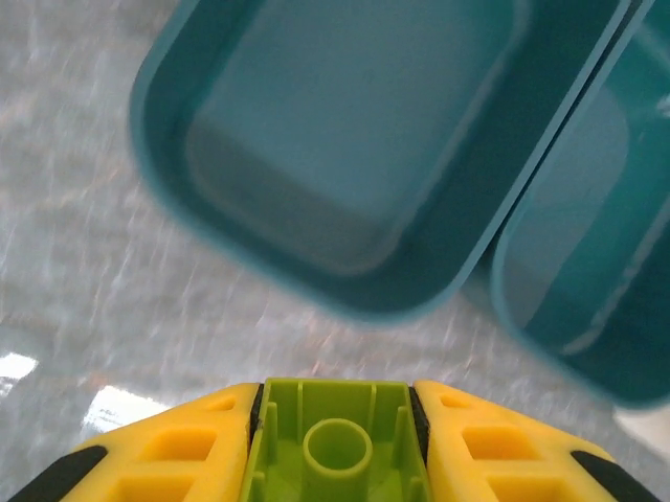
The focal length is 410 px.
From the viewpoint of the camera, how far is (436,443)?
6.4cm

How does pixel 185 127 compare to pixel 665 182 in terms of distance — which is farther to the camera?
pixel 665 182

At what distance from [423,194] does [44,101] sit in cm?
20.8

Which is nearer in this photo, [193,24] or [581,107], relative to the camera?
[193,24]

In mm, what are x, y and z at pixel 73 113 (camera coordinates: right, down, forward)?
(-129, -70, 206)

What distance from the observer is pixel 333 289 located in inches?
8.02

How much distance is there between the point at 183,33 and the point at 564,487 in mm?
179

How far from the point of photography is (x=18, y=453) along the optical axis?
218 mm

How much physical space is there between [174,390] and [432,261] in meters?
0.163

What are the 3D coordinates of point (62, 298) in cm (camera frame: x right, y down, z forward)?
(-14.1, 2.5, 21.5)

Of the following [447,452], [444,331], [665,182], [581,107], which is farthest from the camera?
[665,182]

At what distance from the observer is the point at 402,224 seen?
0.249m

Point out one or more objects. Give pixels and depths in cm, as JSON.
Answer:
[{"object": "lime green lego", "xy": [336, 451], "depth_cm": 8.8}]

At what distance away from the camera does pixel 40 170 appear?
0.205m

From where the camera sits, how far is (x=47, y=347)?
0.708 feet

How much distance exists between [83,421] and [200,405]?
195mm

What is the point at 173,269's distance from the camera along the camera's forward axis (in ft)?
0.742

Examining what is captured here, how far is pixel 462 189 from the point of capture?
236 millimetres
